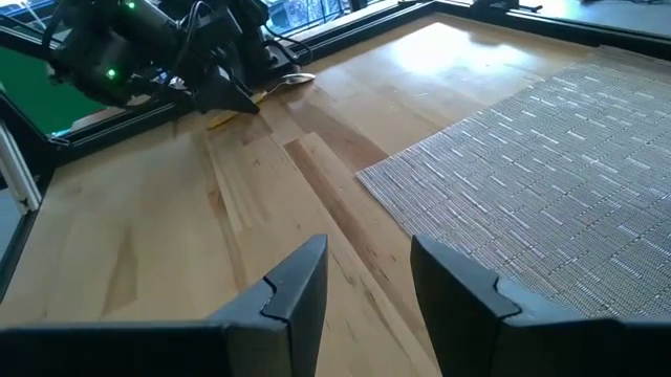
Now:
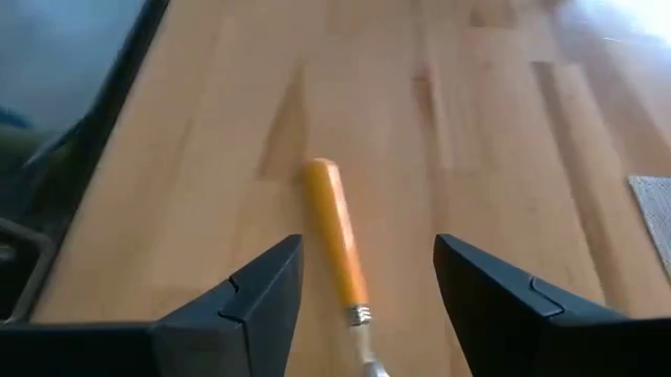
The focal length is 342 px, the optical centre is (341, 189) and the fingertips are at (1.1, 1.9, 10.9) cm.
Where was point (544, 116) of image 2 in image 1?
[297, 170]
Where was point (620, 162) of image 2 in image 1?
[348, 169]
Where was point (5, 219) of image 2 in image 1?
out of view
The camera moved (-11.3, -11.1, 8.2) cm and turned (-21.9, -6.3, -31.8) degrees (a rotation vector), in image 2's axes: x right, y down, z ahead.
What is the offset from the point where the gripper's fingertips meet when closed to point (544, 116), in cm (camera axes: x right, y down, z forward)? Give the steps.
Same point in image 1: (297, 170)
Lens distortion: small
Corrected for the turn = (297, 170) rotated by (21.9, 6.3, 31.8) degrees = (387, 24)
Disparity in x = 387 - 544 = -157 px
Pixels from centre = 387 - 341 = 46 px
Depth = (focal length * move right - pixels from centre * move ahead) / disparity = (342 * (-11.3) - 46 * 8.2) / (-157) = (-3864.6 - 377.2) / (-157) = -4241.8 / (-157) = 27.0 cm
Right of the camera ≈ 16.2 cm
Down from the camera ≈ -5.8 cm
Offset = (right, down, depth) - fingertips = (16.2, -5.8, 27.0) - (1.1, 1.9, 10.9) = (15.1, -7.7, 16.1) cm
Between the fingers? no
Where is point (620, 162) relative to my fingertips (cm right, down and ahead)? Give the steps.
Same point in image 1: (348, 169)
Lens distortion: small
Corrected for the turn = (348, 169) rotated by (21.9, 6.3, 31.8) degrees = (436, 53)
Disparity in x = 436 - 620 = -184 px
Pixels from centre = 436 - 341 = 95 px
Depth = (focal length * move right - pixels from centre * move ahead) / disparity = (342 * (-11.3) - 95 * 8.2) / (-184) = (-3864.6 - 779) / (-184) = -4643.6 / (-184) = 25.2 cm
Right of the camera ≈ 20.8 cm
Down from the camera ≈ -2.0 cm
Offset = (right, down, depth) - fingertips = (20.8, -2.0, 25.2) - (1.1, 1.9, 10.9) = (19.7, -3.9, 14.3) cm
Between the fingers? no
